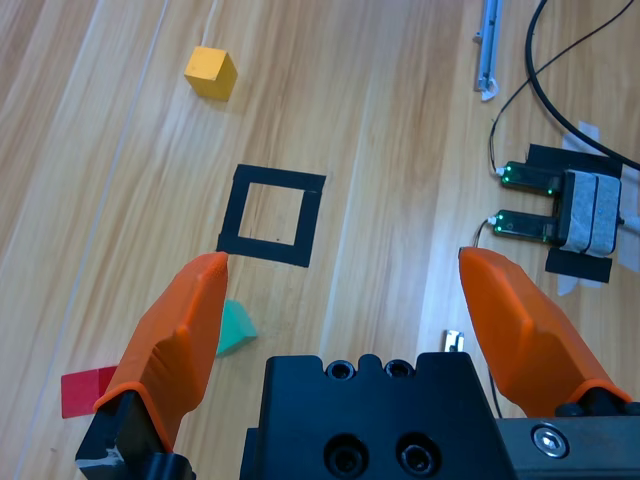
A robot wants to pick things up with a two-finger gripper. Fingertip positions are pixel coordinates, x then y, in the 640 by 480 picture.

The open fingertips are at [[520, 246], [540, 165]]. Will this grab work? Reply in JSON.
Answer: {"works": true}

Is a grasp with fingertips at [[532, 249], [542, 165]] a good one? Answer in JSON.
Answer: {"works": true}

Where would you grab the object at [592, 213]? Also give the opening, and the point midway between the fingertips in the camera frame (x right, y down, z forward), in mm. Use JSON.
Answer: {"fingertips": [[542, 252], [556, 166]], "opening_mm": 90, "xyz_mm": [225, -34, 381]}

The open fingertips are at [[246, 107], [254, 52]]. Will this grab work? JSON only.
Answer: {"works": false, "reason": "misses"}

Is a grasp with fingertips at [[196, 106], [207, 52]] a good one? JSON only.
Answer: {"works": true}

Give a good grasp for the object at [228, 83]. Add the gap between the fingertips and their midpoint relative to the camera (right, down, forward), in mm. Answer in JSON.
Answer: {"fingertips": [[191, 94], [239, 63]], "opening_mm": 68, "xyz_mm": [-123, -194, 463]}

